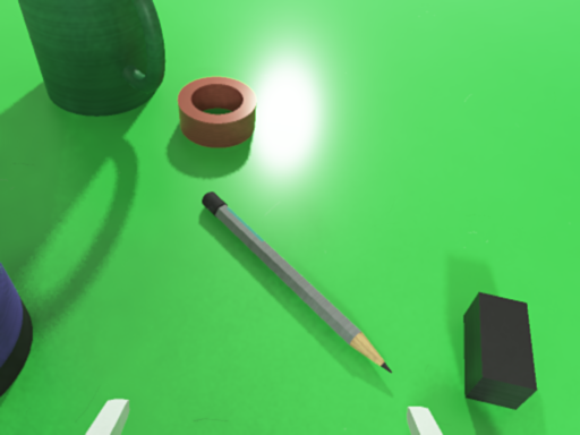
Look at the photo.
The up/down move of the end effector in its own frame that lines it up with the mug at (96, 52) is 10 cm up.
For the fingers to line up with the pencil at (292, 279), the hand should shift 1 cm to the right.
The pencil at (292, 279) sits 24 cm from the camera.
The jaws are nearer to one of the block at (499, 351) and the roll of tape at (216, 97), namely the block.
Measured sideways from the fingers, the position of the mug at (96, 52) is 10 cm to the left.
Aligning the TCP with the surface at (197, 61) requires a shift to the left.
Measured against the claw, the surface at (376, 337) lies right.
To reach the surface at (138, 382), the hand has to go left.
